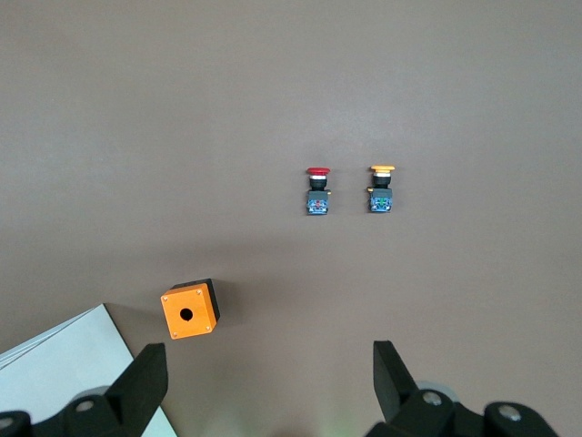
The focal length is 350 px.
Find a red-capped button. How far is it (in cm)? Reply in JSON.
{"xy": [314, 170], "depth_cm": 58.7}
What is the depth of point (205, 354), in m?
0.660
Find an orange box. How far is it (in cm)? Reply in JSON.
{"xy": [188, 304], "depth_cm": 58.3}
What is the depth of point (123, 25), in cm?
58.7
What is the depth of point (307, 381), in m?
0.662
